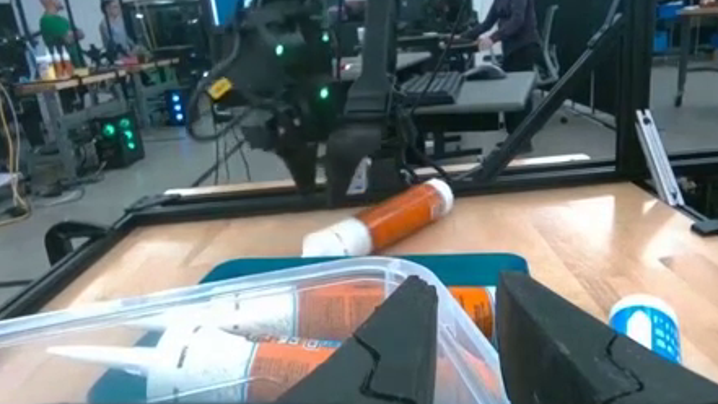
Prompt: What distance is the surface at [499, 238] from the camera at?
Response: 0.6 m

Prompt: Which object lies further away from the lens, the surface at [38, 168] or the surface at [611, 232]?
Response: the surface at [38, 168]

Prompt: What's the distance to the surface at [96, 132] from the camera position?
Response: 4.2 m

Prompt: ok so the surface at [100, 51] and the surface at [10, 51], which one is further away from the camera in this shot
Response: the surface at [100, 51]

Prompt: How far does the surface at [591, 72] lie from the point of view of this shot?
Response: 0.7 m

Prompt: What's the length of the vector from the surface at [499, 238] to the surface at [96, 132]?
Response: 4.2 m

